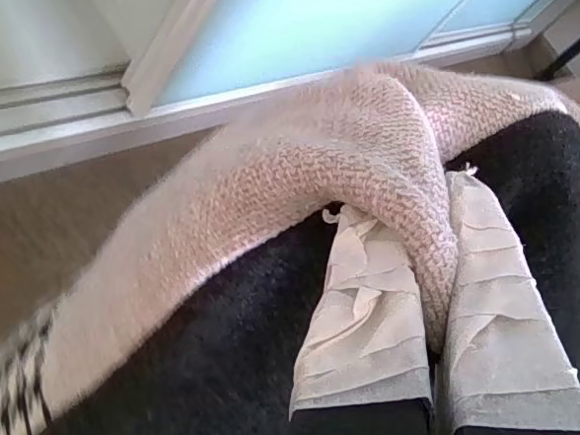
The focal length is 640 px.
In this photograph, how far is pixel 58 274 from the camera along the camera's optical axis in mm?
949

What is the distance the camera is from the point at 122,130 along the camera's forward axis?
1.07 m

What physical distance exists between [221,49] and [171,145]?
0.24 metres

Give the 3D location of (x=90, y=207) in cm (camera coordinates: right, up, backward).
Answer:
(-30.6, 1.5, -103.5)

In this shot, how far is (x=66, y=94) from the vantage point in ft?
3.45

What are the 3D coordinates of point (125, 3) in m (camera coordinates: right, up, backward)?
(-0.242, 0.319, -0.990)

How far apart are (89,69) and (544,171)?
3.423 feet

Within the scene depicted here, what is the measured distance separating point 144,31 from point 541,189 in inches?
35.94

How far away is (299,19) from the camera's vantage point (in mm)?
1044

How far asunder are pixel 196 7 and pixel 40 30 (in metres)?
0.39

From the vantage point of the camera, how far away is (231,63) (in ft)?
3.43

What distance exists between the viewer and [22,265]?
3.061ft

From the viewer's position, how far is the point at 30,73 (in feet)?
3.48

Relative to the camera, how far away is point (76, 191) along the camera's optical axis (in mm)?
1032

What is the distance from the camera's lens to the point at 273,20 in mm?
988

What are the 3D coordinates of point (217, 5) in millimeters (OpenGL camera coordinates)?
(-92, 274, -845)
